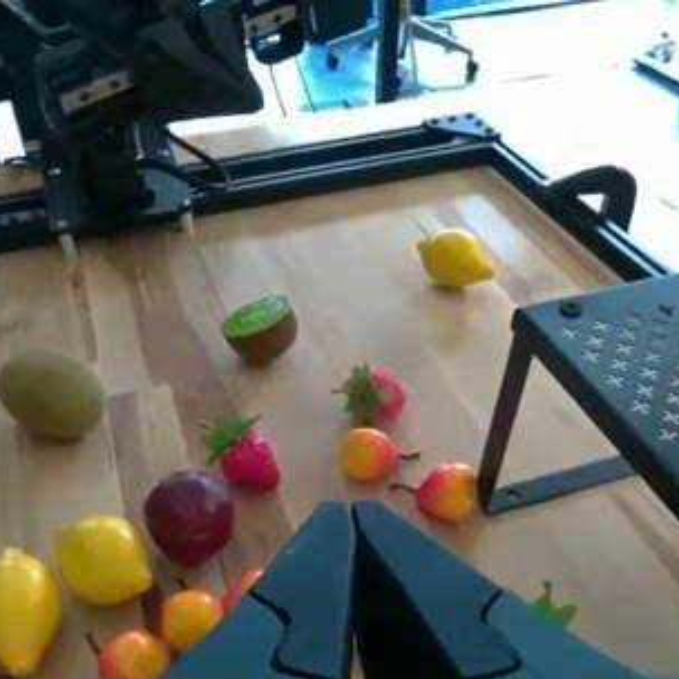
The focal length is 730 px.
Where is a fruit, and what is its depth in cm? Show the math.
Location: (106, 572)
Opposite edges: (59, 572), (145, 550)
Span in the image = √((145 − 59)² + (572 − 550)²) = 89 px
True span ≈ 4.4 cm
Distance = focal length × true span ÷ span in the image = 730 × 4.4 ÷ 89 = 36.1 cm
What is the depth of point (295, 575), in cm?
7.9
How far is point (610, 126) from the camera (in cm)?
276.7
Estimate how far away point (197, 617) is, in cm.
33.6
